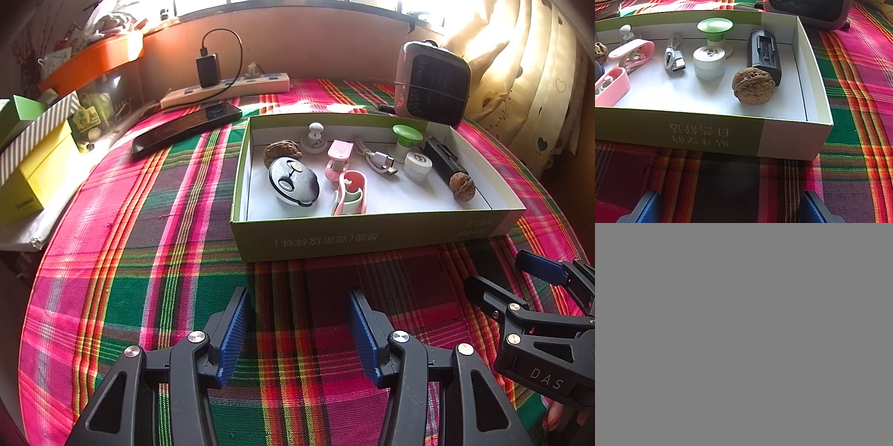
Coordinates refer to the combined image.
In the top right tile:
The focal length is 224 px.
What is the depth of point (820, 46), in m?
0.226
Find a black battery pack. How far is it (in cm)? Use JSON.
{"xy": [764, 53], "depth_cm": 17.0}
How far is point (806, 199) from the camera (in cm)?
10.7
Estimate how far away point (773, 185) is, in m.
0.127
